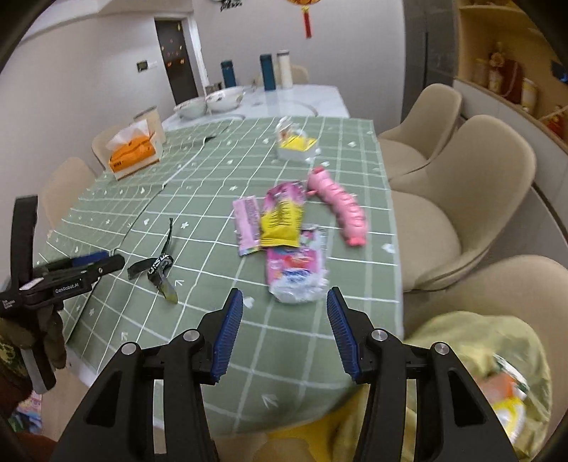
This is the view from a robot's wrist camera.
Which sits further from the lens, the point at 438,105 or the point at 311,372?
Of the point at 311,372 and the point at 438,105, the one sitting further away is the point at 438,105.
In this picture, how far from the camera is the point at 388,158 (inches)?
Relative to the camera, the point at 388,158 sits at a depth of 39.6 inches.
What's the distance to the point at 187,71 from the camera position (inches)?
The photo places the point at 187,71 at a depth of 109.0 inches.
